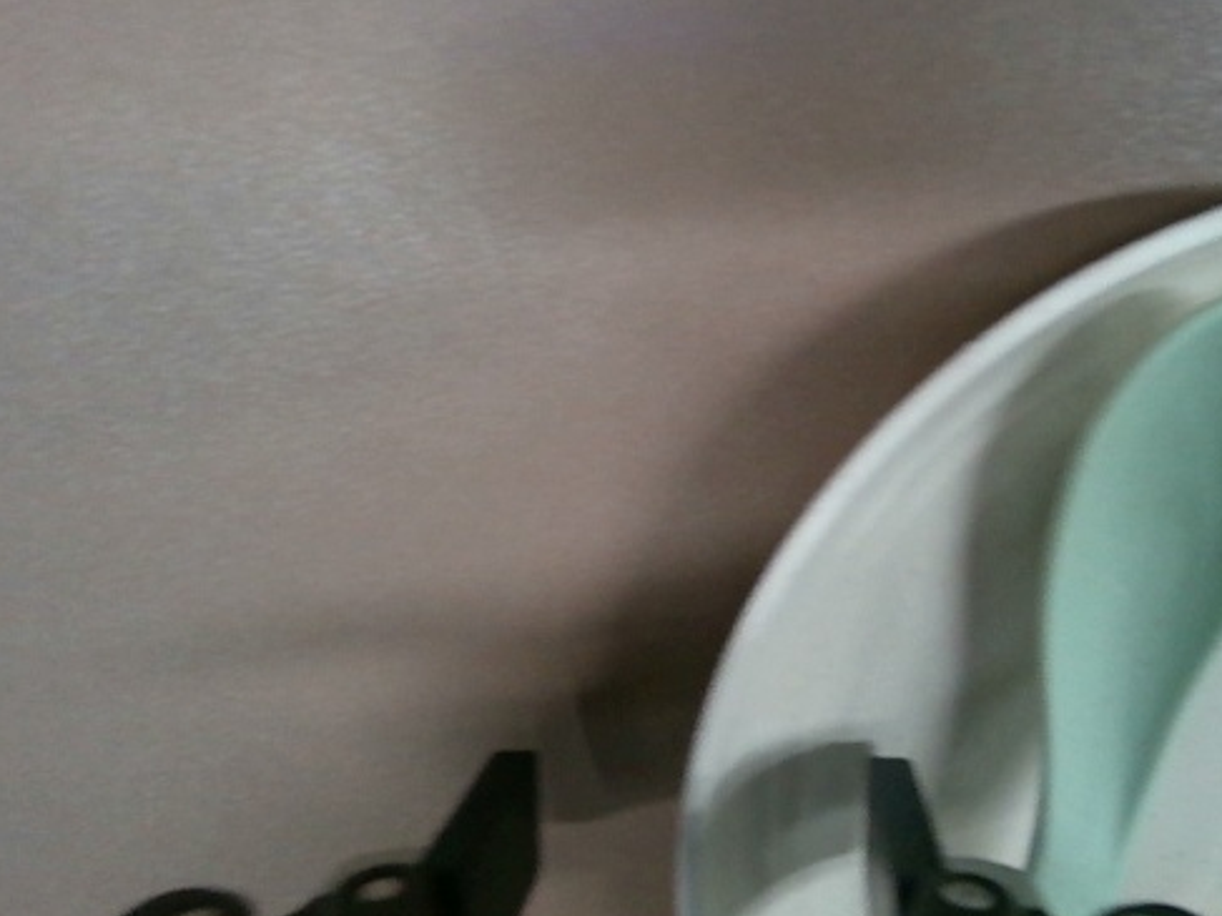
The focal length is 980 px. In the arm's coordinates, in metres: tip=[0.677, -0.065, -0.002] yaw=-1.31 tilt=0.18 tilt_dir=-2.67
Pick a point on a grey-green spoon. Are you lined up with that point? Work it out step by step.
Grey-green spoon: pixel (1213, 455)
Going straight down, the gripper lands at: (699, 840)
Gap right in the picture ≈ 0.071 m
Gap up in the picture ≈ 0.070 m
Picture right, in the arm's axes = (cos(yaw), sin(yaw)) = (cos(-1.31), sin(-1.31)) = (0.258, -0.966)
Picture up, in the arm's axes = (-sin(yaw), cos(yaw)) = (0.966, 0.258)
Move = gap right × picture right + gap up × picture up = 0.071 × (0.258, -0.966) + 0.070 × (0.966, 0.258) = (0.086, -0.051) m
Goal = tip + move = (0.677, -0.065) + (0.086, -0.051) = (0.763, -0.116) m
Length of the move = √(0.086² + (-0.051)²) = 0.100 m
Lined up (within 0.02 m)? 0.100 ≥ 0.02, so no
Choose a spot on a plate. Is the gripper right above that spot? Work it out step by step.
Plate: pixel (884, 638)
Going straight down, the gripper lands at: (699, 840)
Gap right in the picture ≈ 0.029 m
Gap up in the picture ≈ 0.039 m
Picture right, in the arm's axes = (cos(yaw), sin(yaw)) = (cos(-1.31), sin(-1.31)) = (0.258, -0.966)
Picture up, in the arm's axes = (-sin(yaw), cos(yaw)) = (0.966, 0.258)
Move = gap right × picture right + gap up × picture up = 0.029 × (0.258, -0.966) + 0.039 × (0.966, 0.258) = (0.045, -0.018) m
Goal = tip + move = (0.677, -0.065) + (0.045, -0.018) = (0.722, -0.083) m
Length of the move = √(0.045² + (-0.018)²) = 0.048 m
Lined up (within 0.02 m)? 0.048 ≥ 0.02, so no
